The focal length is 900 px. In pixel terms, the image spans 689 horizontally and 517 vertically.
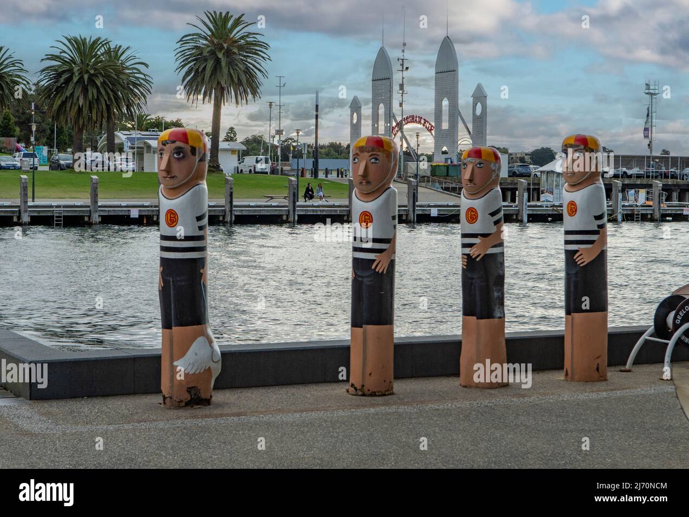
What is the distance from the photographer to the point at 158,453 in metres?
6.56

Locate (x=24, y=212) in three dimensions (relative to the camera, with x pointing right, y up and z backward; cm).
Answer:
(-1656, 236, -4654)

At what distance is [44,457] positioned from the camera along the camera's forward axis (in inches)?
252

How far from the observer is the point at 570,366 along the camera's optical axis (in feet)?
31.2

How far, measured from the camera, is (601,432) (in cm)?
732

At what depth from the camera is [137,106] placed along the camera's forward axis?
78.2 metres

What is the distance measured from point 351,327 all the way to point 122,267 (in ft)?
81.9

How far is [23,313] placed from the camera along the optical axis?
71.0 ft

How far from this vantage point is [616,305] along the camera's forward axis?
25512 millimetres

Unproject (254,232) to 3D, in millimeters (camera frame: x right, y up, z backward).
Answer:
(-4929, 1431, -49211)

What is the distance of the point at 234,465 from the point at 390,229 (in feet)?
10.3

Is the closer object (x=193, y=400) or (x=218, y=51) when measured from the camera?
(x=193, y=400)

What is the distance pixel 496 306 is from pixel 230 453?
3603 millimetres

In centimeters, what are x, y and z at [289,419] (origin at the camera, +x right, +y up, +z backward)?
(-46, -135, -756)

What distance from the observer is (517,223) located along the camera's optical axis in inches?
2485

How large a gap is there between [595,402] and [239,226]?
45.9 meters

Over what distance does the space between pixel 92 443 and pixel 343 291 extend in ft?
66.0

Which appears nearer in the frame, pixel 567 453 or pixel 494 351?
pixel 567 453

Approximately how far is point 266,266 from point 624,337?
23985mm

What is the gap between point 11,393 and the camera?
8480 millimetres

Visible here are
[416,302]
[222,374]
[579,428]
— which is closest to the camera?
[579,428]
